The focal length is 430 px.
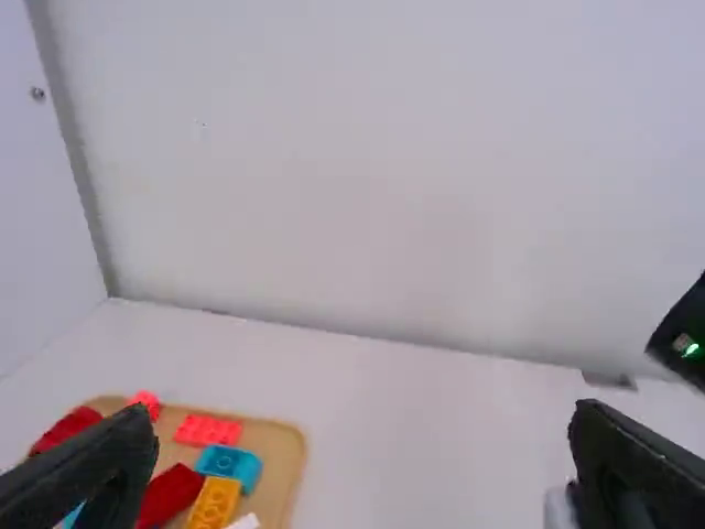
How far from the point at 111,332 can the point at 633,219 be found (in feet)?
2.313

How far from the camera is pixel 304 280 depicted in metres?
0.634

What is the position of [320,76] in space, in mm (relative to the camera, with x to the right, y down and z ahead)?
(-49, -224, 500)

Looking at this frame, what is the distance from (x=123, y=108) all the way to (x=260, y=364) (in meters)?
0.383

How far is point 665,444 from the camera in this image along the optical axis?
0.230ft

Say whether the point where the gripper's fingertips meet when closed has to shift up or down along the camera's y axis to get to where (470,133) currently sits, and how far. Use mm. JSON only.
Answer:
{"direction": "up", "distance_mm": 191}

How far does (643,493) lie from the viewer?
72 mm

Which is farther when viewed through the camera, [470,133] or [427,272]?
[427,272]

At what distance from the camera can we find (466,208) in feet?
1.780

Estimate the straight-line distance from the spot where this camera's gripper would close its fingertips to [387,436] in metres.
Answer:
0.407

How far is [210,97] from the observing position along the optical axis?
534 millimetres

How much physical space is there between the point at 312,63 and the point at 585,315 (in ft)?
1.565

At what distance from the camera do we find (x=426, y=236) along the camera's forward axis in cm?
56.9

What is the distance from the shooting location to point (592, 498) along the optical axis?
86mm

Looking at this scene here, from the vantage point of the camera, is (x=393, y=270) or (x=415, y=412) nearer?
(x=415, y=412)

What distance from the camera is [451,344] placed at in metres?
0.638

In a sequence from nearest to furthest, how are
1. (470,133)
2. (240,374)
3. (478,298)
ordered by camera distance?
(470,133), (240,374), (478,298)

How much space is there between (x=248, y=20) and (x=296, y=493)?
0.507m

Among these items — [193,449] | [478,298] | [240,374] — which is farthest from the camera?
[478,298]

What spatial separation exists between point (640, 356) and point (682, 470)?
0.633 m

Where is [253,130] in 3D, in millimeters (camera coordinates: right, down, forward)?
(-137, -175, 544)

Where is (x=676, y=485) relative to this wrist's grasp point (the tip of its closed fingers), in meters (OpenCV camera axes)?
(0.047, -0.002, -0.031)

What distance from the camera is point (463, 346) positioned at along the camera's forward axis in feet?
2.089

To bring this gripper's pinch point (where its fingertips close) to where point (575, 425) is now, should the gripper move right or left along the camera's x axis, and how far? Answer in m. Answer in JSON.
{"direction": "right", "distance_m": 0.046}

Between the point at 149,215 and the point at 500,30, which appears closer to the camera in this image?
the point at 500,30

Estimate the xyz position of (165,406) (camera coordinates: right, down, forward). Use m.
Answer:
(-0.223, 0.156, 0.485)

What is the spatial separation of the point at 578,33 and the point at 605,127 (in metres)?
0.103
